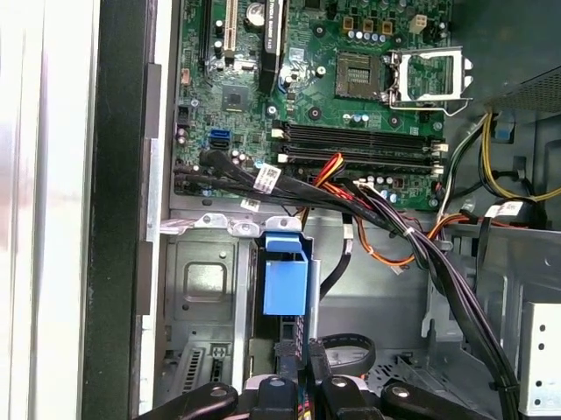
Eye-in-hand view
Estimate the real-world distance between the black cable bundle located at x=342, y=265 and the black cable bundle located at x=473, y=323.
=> about 9.5 cm
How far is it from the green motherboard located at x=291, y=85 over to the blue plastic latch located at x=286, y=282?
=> about 20.2 cm
